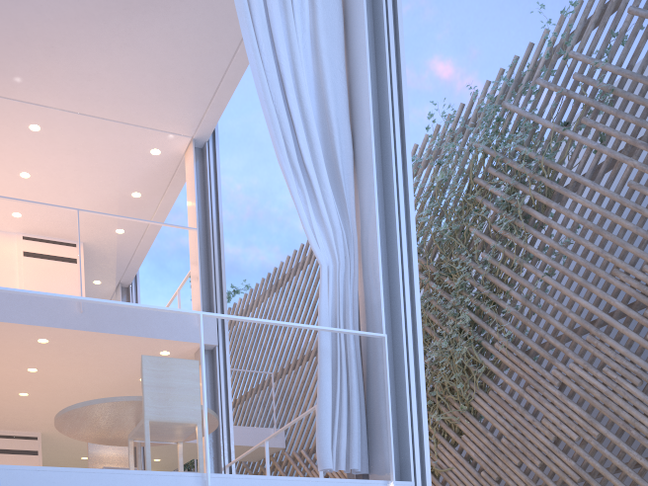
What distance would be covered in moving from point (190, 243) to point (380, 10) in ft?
6.50

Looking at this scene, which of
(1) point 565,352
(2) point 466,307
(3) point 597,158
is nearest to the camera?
(1) point 565,352

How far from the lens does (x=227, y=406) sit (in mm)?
4607

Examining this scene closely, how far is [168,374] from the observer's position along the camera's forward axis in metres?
2.67

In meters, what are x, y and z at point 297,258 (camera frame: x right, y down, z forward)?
(-0.21, 0.12, 7.34)

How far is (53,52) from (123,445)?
2.09 metres

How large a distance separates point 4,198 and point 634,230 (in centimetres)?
312

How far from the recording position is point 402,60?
11.3ft

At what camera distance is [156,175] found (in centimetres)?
549

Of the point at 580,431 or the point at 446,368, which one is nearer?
the point at 580,431

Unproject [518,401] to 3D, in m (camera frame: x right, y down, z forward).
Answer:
(1.13, 0.85, 4.84)

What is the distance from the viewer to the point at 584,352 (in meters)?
4.55

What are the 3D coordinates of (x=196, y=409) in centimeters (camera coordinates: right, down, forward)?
(-41, 49, 266)

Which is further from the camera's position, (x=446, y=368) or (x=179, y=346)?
(x=446, y=368)

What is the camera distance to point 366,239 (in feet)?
10.3

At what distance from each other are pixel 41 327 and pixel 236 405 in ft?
12.1

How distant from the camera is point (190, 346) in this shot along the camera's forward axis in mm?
4699

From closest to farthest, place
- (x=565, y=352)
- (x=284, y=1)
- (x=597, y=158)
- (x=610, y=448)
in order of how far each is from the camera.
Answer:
(x=284, y=1), (x=610, y=448), (x=565, y=352), (x=597, y=158)

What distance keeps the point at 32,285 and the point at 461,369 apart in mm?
2911

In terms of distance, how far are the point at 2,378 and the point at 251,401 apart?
301cm

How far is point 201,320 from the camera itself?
8.56ft

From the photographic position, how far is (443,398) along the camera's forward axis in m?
5.22
